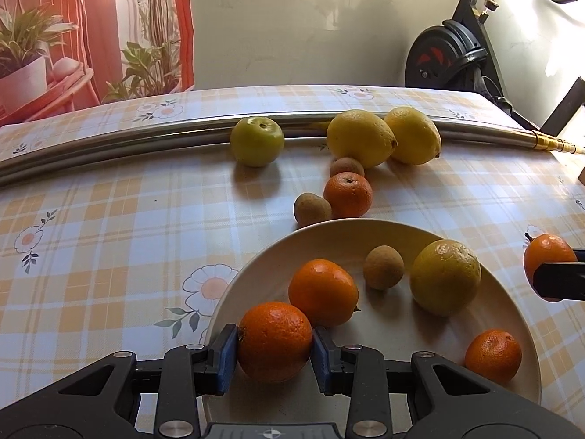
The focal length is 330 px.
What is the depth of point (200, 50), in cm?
111.8
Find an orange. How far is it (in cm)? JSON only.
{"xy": [321, 287], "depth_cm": 16.0}
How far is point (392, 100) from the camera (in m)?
0.43
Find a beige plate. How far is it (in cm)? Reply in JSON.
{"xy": [389, 323], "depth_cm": 19.3}
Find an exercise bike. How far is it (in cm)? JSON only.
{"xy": [453, 55], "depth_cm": 92.9}
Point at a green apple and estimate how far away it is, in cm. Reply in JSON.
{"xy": [255, 137], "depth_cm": 26.3}
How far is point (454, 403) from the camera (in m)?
0.06
